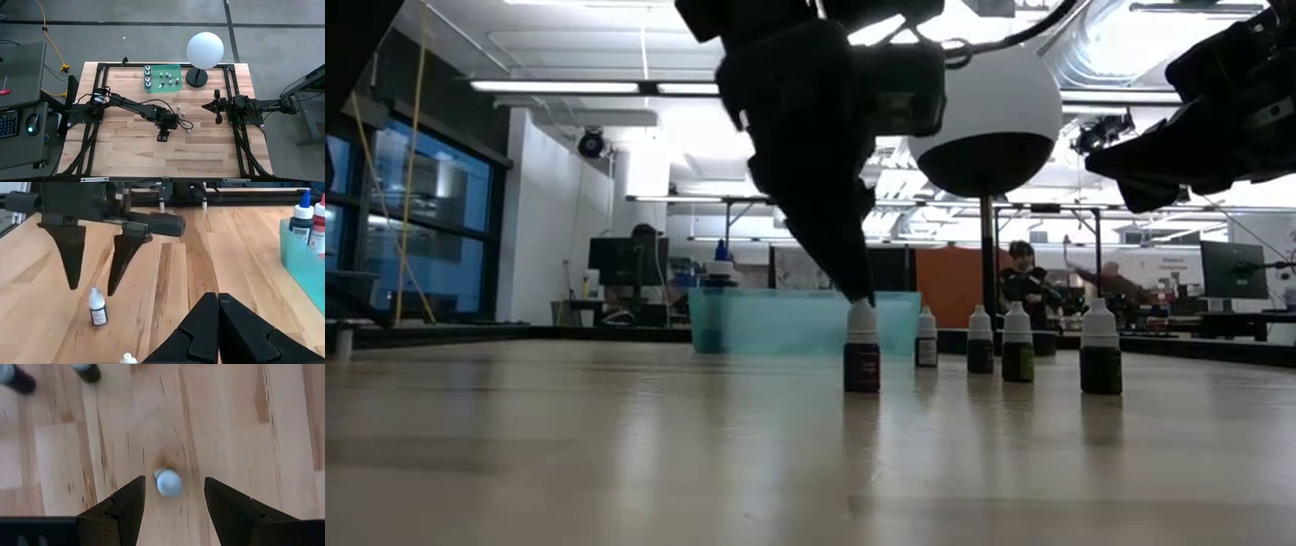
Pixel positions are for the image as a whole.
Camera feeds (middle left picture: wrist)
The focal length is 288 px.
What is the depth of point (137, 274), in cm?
43.9
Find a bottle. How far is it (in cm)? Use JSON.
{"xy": [97, 309], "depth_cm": 32.4}
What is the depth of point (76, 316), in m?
0.349
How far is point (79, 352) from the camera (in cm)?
29.6
